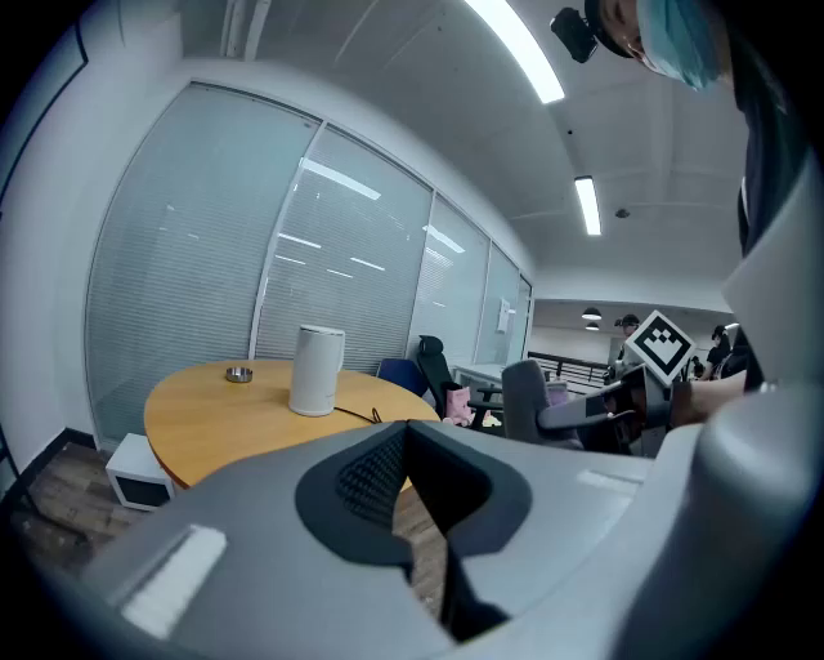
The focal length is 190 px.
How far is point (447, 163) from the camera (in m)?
1.72
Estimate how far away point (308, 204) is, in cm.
97.5
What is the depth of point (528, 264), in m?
3.47
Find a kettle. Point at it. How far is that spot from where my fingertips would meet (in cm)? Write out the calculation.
Where the fingertips would meet: at (423, 418), depth ≈ 11.0 cm
Kettle: at (316, 370), depth ≈ 50.8 cm
Ahead = object depth − fingertip depth = 50.8 − 11.0 = 39.8 cm
Right of the fingertips ≈ -27.1 cm
Down from the fingertips ≈ 6.4 cm
Distance = √(ahead² + right² + down²) = √(39.8² + (-27.1)² + 6.4²) = 48.6 cm
